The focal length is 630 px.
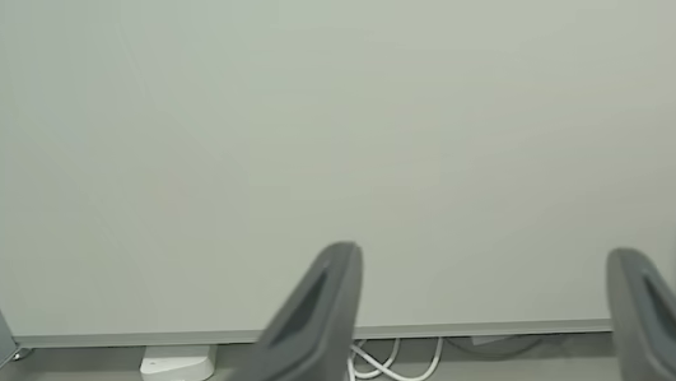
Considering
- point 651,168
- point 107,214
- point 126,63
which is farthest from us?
point 107,214

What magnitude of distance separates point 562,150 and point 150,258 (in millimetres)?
536

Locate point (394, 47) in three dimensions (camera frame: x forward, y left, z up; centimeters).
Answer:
(67.4, -5.9, 15.1)

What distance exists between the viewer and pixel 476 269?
759mm

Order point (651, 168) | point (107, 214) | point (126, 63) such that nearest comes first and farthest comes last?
point (651, 168)
point (126, 63)
point (107, 214)

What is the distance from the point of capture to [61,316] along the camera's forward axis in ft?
3.099

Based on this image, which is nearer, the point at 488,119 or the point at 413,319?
the point at 488,119

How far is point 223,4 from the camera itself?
702 millimetres

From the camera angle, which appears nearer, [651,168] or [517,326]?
[651,168]

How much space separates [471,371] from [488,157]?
0.315 m

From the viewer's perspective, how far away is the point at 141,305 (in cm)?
90.3

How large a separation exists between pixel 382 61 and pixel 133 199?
14.16 inches

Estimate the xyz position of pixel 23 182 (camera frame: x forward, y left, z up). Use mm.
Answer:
(859, 374, 7)

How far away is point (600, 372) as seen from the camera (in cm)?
76.4

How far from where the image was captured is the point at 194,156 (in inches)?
30.98

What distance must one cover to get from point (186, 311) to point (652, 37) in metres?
0.679

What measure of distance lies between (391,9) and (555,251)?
338 mm

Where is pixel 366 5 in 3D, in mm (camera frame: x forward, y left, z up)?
(664, -30, 190)

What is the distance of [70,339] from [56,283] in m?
0.095

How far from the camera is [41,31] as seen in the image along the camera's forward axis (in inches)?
30.15

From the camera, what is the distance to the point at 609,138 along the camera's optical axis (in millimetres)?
652

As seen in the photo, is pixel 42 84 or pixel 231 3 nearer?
pixel 231 3

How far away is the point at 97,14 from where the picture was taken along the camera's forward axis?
741mm
